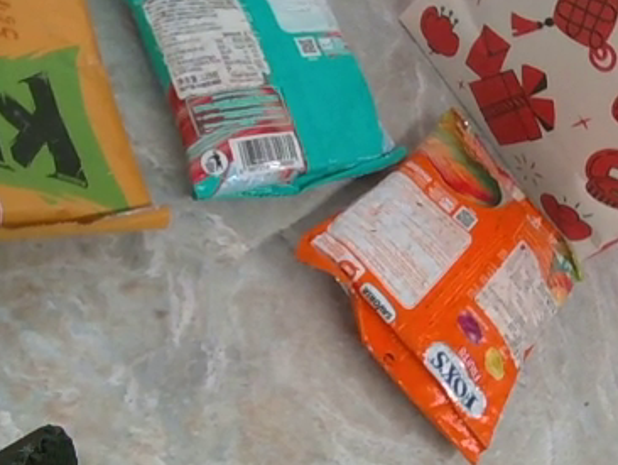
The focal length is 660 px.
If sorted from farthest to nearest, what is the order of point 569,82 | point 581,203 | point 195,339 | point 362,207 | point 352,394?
point 581,203, point 569,82, point 362,207, point 352,394, point 195,339

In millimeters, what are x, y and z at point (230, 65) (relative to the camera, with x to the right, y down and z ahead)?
(-37, -80, 320)

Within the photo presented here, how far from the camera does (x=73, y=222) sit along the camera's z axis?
0.263 m

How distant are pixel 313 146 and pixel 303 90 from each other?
30 mm

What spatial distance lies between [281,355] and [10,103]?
15.3 cm

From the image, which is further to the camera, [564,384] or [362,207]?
[564,384]

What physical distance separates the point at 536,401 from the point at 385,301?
0.118 metres

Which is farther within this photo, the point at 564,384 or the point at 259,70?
the point at 564,384

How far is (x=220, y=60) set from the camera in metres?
0.319

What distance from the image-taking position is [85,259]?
0.921 feet

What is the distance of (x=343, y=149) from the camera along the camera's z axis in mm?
342

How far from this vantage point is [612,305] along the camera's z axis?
1.413ft

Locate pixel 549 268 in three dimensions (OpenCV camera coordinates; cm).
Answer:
(14.1, 2.1, 37.8)

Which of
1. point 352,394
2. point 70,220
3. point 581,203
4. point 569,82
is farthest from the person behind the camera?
point 581,203

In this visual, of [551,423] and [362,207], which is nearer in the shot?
[362,207]

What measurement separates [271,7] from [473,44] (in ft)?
0.439

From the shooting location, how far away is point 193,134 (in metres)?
0.304

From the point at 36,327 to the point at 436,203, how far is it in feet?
0.668

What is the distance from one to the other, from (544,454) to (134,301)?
230mm

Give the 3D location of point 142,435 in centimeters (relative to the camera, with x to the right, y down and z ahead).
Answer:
(-6.4, 7.8, 26.1)

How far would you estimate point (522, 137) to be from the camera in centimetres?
40.9

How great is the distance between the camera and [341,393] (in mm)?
308

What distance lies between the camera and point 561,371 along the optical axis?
0.381m
